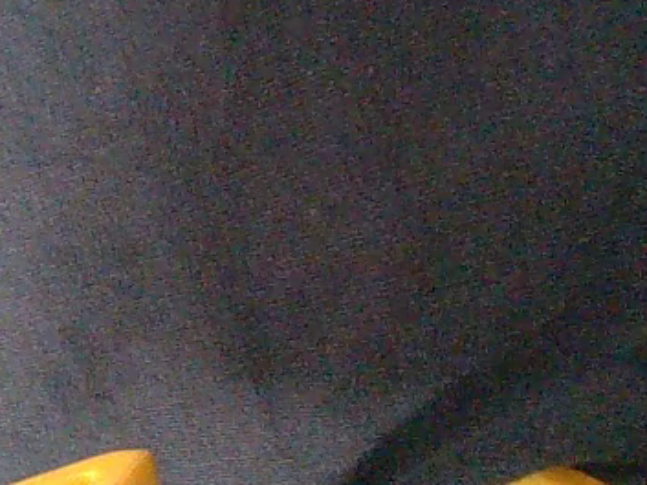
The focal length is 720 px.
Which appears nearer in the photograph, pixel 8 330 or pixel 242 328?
pixel 242 328

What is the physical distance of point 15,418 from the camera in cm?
12.8

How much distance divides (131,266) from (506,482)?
0.199 feet

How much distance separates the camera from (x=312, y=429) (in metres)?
0.100

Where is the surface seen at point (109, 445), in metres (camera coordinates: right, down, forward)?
(-0.035, 0.033, 0.119)

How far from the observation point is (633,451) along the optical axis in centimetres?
8.0

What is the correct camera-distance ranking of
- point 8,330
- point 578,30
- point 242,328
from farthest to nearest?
point 8,330, point 242,328, point 578,30

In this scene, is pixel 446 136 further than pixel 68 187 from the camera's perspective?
No

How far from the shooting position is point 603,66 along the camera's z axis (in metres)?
0.077

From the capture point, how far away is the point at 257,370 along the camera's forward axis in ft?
0.335

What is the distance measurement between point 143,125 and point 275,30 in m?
0.025

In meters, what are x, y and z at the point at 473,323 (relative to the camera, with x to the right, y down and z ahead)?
(0.018, 0.010, 0.089)

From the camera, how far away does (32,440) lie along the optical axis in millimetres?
127

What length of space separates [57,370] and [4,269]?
20 mm

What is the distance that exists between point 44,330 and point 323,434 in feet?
0.169

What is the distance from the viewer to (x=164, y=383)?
11.0 centimetres

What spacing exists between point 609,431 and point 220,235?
5.5 cm

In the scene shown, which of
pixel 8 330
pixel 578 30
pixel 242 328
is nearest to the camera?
pixel 578 30

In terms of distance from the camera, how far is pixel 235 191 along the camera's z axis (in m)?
0.099

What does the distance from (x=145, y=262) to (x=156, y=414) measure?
24mm

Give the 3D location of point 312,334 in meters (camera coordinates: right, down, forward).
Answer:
(-0.001, 0.012, 0.098)

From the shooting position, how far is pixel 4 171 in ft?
0.390
